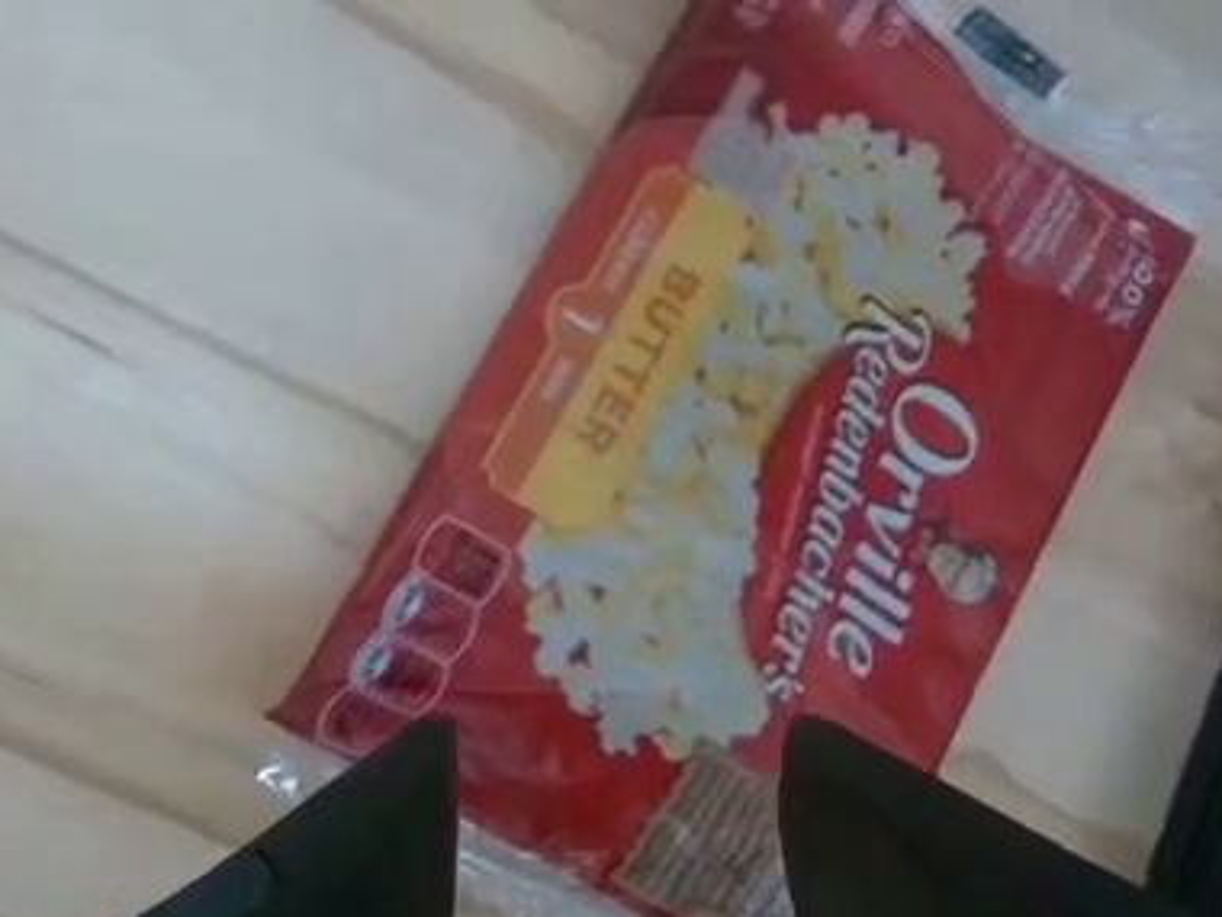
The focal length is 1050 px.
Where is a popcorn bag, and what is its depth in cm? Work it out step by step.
Pixel: (773, 529)
Edge pixels: (516, 300), (1024, 591)
Size in pixels = sqrt((1024 - 516)^2 + (591 - 300)^2) = 585 px
Physical size ≈ 10.1 cm
Depth = focal length * physical size / size in pixels = 1050 * 10.1 / 585 = 18.1 cm
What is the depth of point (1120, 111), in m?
0.198
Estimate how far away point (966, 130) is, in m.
0.179
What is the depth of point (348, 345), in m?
0.169
